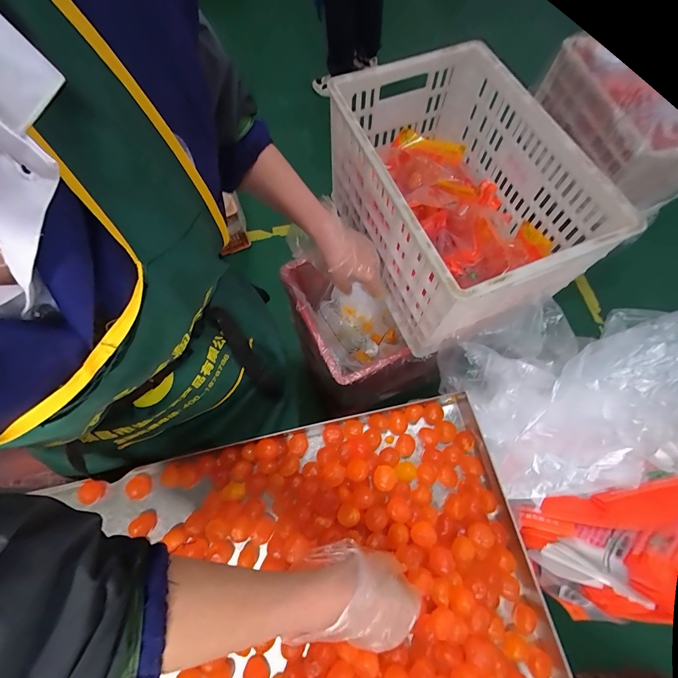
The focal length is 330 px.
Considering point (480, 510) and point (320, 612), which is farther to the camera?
point (480, 510)

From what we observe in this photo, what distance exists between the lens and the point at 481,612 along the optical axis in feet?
1.32

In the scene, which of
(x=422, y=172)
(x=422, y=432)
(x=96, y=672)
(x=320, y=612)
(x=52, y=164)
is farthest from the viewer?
(x=422, y=172)

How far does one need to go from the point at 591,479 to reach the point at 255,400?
60.7 cm

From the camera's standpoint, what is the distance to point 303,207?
1.478ft

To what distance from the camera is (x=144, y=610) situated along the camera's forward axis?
0.24 meters

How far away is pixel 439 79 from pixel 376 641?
0.81m

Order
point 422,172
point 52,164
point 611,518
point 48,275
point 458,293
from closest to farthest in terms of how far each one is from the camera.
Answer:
point 52,164
point 48,275
point 458,293
point 611,518
point 422,172

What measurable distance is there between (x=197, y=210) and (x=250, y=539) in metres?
0.41

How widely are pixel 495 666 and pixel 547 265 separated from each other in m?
0.50

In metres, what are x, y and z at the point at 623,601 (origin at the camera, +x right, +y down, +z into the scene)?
(0.414, 0.382, 0.485)

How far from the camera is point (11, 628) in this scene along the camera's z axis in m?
0.18

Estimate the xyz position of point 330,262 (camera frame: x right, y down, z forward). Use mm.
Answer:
(-12, -111, 484)

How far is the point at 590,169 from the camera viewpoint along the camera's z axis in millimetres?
479

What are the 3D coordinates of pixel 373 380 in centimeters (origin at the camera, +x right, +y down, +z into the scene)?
(8.4, 10.0, 80.2)

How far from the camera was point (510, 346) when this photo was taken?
0.61 metres

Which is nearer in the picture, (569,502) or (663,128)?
(569,502)

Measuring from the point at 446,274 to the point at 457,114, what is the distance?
43.5 centimetres

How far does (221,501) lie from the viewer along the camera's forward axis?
46.5 cm

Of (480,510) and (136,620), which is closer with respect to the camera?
(136,620)

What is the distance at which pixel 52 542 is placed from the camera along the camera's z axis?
218 millimetres

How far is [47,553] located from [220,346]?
0.26 m

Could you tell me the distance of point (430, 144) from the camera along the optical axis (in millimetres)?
694
